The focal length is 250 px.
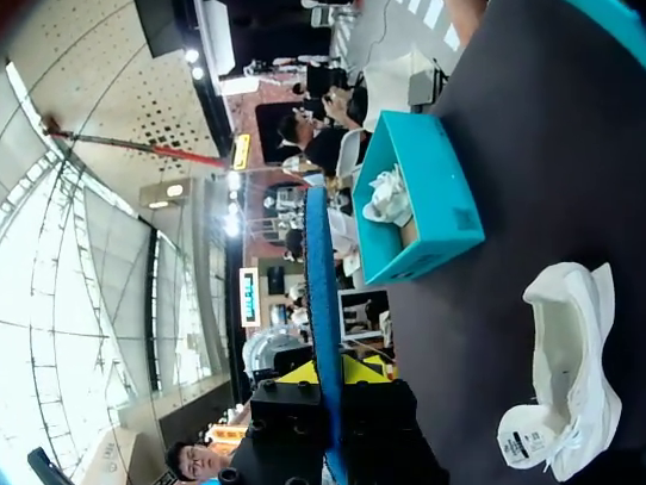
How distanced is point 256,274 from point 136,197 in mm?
4198

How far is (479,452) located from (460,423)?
98mm

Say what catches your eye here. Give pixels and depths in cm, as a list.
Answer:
- beige shoe (389, 196): 58.2 cm

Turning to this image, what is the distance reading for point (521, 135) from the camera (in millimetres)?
262

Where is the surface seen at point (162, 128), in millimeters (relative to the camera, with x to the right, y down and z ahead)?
(-4417, -3248, 5374)

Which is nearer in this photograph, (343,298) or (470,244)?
(470,244)

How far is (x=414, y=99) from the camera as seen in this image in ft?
4.08

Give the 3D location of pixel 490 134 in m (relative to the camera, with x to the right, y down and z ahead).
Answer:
(0.280, -0.194, 0.330)

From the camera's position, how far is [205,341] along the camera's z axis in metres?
6.32

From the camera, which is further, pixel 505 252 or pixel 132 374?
pixel 132 374

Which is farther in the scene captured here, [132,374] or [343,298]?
[132,374]

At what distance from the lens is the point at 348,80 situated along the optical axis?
10.765ft

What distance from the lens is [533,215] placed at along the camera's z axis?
26.4cm

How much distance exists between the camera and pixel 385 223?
0.77 metres

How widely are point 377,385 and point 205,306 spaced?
7435 millimetres

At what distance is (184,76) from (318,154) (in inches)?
205.61

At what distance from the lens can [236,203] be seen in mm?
6764

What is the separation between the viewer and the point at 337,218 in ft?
7.78
